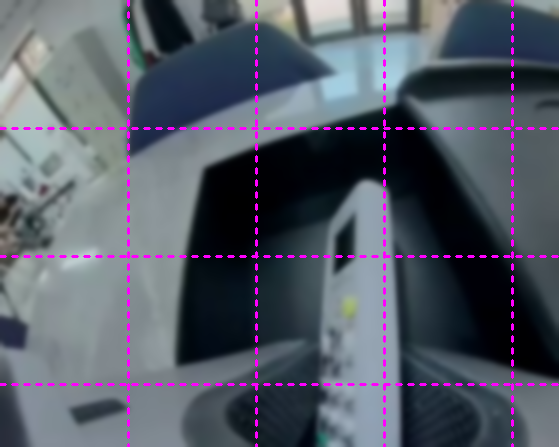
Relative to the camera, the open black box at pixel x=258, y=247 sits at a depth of 16.4 centimetres.
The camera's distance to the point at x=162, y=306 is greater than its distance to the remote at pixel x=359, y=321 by 8.8 centimetres.
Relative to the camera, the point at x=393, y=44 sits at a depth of 233.1 centimetres.
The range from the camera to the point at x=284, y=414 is 7.9 centimetres.
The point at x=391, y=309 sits 8.3 centimetres from the camera.
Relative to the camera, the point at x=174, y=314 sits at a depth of 16.3 centimetres.
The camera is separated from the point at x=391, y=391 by 6.7 centimetres.
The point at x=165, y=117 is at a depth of 37.9 centimetres.
